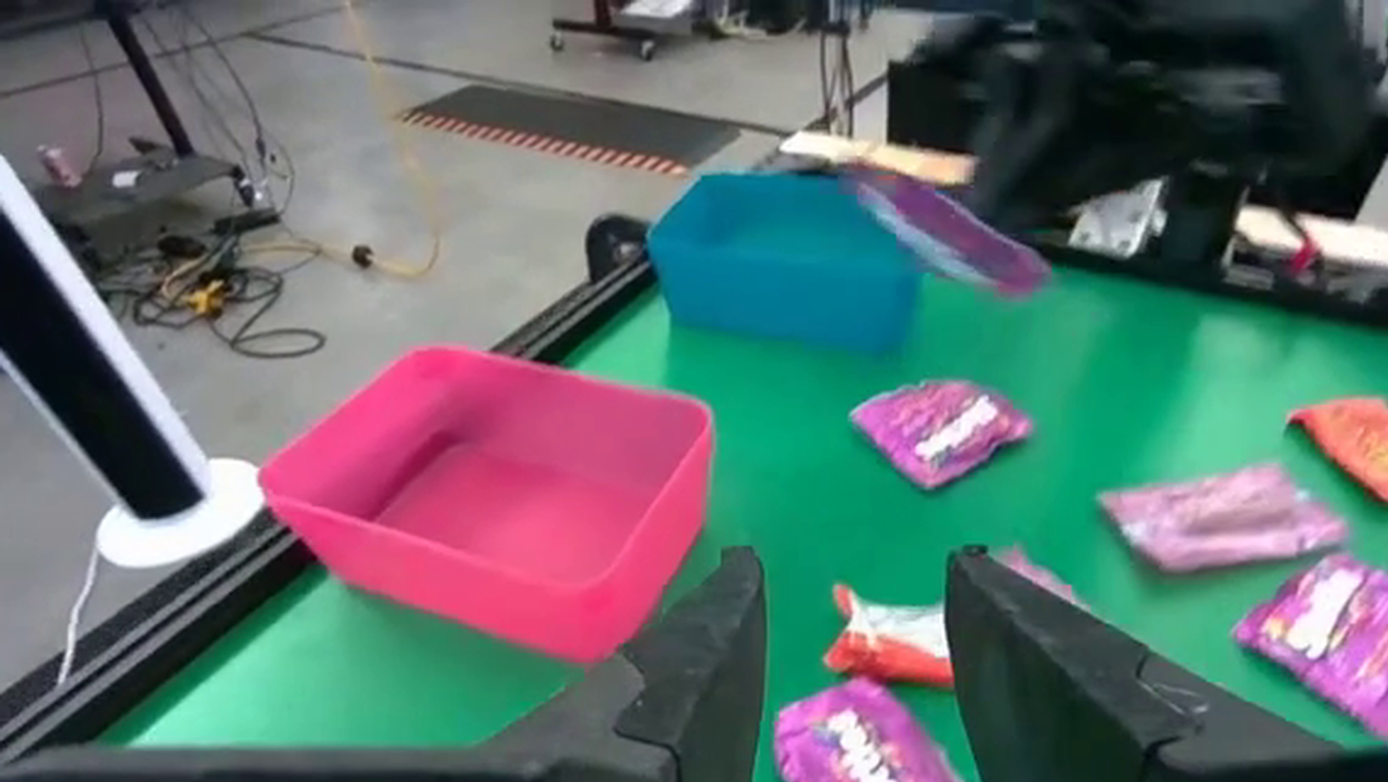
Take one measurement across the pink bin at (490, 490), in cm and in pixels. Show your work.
Physical span ~ 13.8 cm
Edges: (452, 617), (516, 362)
Span in pixels = sqrt((516 - 452)**2 + (617 - 362)**2) = 263 px
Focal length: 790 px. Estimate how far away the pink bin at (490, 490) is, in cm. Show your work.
Distance from the camera = focal length * physical span / span in pixels = 790 * 13.8 / 263 = 41.5 cm
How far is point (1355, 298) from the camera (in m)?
0.540
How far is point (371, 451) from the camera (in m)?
0.412
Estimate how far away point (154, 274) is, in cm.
239.6
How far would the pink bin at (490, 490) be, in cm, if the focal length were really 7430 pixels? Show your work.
Distance from the camera = focal length * physical span / span in pixels = 7430 * 13.8 / 263 = 389.9 cm
